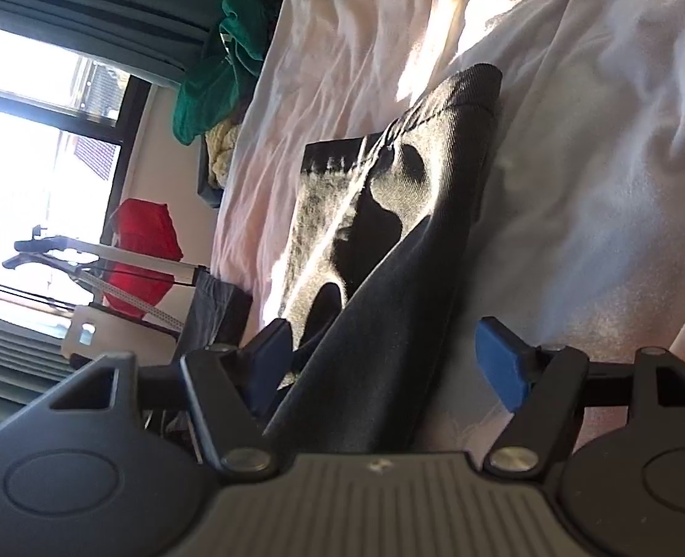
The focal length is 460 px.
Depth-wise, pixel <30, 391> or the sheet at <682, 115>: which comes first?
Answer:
the sheet at <682, 115>
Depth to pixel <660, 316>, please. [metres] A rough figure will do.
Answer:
0.12 metres
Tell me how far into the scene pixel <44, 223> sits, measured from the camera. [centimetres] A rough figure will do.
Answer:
175 centimetres
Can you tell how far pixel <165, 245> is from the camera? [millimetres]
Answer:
1404 millimetres
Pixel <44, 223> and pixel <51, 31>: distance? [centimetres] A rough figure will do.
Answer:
87 centimetres
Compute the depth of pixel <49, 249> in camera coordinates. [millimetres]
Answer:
1056 millimetres
